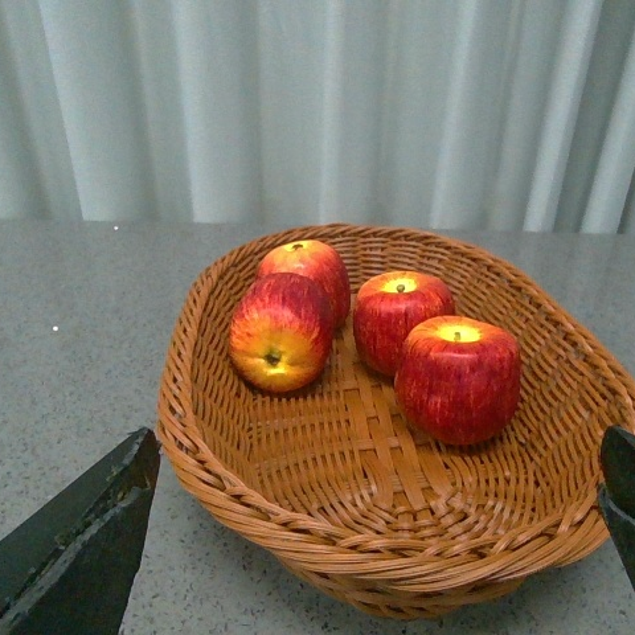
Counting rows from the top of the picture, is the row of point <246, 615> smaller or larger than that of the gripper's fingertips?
larger

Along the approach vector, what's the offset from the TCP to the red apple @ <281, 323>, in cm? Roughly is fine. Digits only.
19

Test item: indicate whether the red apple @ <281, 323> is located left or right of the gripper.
left

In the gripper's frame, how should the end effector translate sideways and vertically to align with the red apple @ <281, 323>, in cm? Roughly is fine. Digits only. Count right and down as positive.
(-3, 9)

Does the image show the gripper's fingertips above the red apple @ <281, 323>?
no

